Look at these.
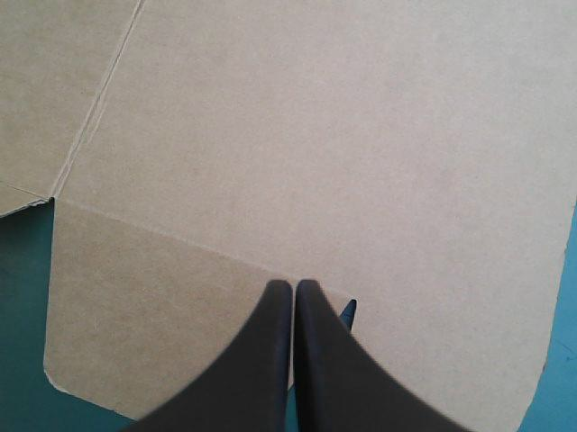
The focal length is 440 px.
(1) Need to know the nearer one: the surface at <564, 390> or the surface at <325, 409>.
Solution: surface at <325, 409>
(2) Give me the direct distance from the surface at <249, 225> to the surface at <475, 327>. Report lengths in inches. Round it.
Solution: 5
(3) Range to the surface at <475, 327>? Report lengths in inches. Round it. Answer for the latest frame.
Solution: 9
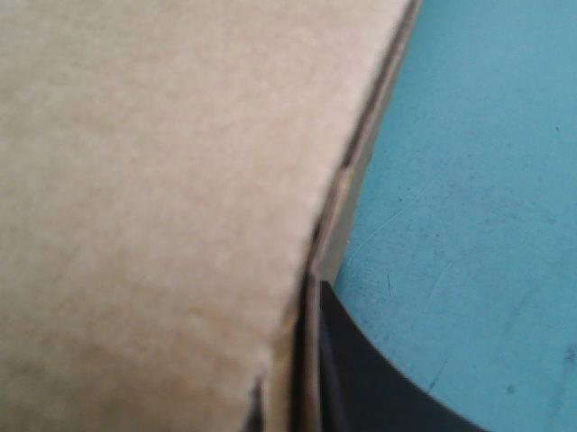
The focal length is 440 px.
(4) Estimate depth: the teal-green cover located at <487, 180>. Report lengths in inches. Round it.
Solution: 11
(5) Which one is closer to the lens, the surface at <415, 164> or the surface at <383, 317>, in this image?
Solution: surface at <383, 317>
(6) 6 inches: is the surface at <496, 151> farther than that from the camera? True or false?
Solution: true
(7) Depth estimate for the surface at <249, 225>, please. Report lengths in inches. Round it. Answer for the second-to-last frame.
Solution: 10
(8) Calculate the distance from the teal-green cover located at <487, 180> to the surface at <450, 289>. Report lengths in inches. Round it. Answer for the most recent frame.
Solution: 3
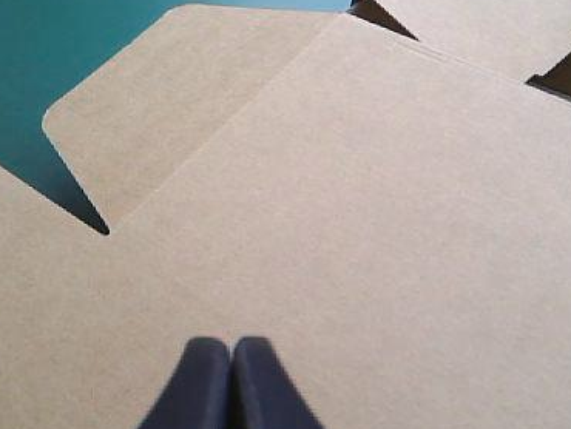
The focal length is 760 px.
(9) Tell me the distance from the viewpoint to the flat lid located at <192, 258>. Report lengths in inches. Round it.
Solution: 13
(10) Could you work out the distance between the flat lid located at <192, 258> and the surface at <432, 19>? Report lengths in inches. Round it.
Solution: 8
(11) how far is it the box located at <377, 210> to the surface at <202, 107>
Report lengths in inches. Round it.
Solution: 4
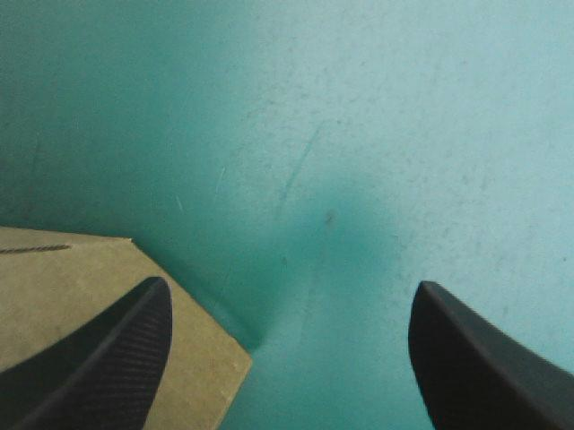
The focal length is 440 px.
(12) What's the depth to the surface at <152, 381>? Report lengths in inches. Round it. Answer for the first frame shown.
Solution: 9
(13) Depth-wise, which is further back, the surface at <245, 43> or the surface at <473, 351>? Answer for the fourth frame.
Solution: surface at <245, 43>
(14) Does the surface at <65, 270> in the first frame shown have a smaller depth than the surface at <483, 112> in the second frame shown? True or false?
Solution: true
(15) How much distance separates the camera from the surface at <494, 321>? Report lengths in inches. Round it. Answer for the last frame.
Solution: 10
